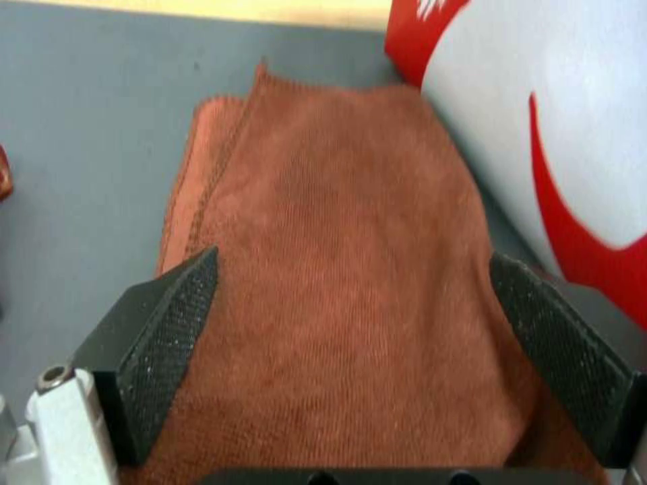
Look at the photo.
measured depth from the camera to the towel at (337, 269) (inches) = 5.1
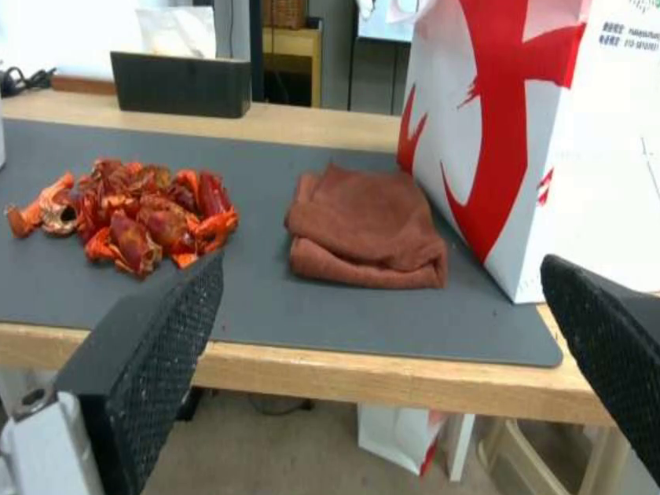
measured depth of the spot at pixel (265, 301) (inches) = 11.6
